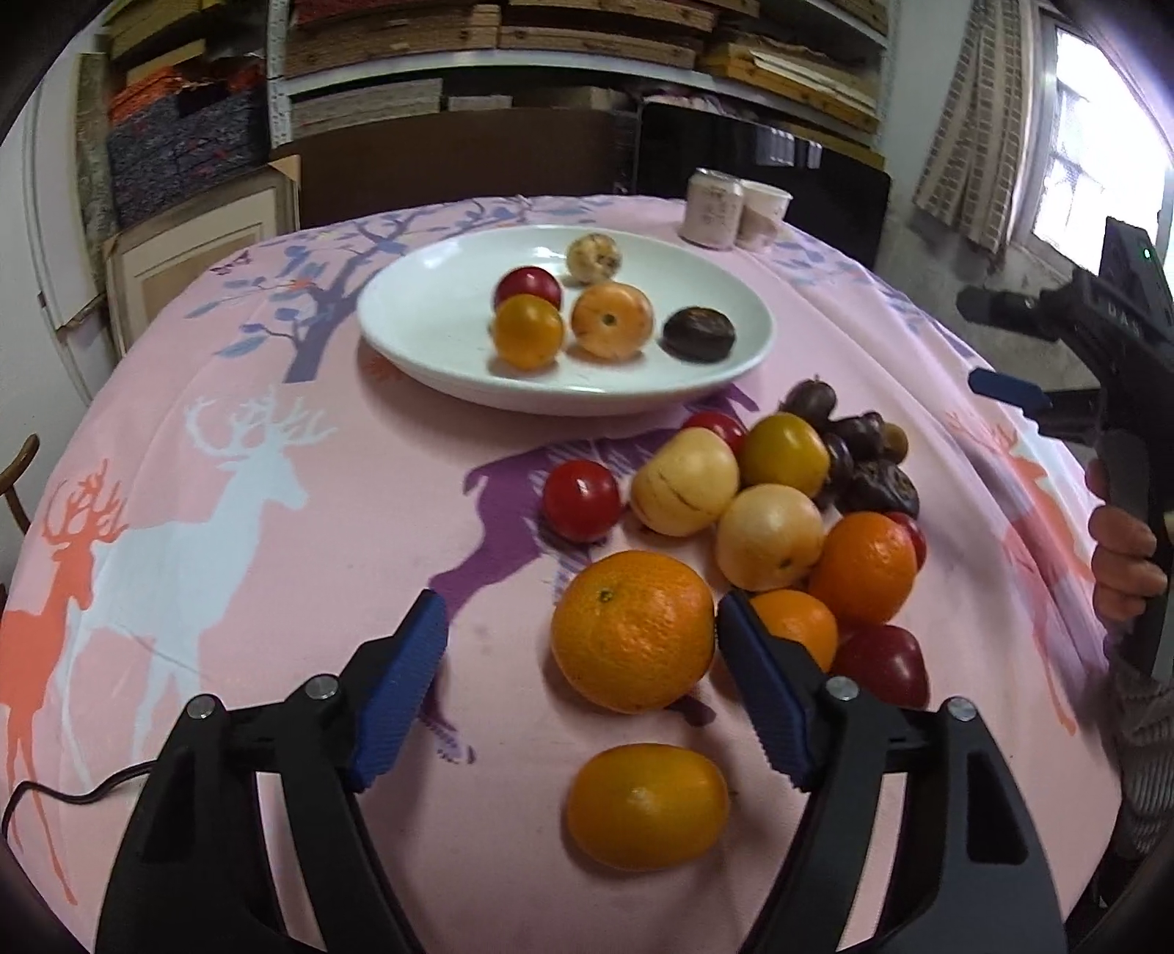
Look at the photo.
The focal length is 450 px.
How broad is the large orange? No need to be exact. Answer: 45 millimetres
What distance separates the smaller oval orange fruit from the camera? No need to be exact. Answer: 83 millimetres
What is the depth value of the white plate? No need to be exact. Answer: 248 millimetres
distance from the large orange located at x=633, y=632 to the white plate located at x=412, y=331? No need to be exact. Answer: 222 millimetres
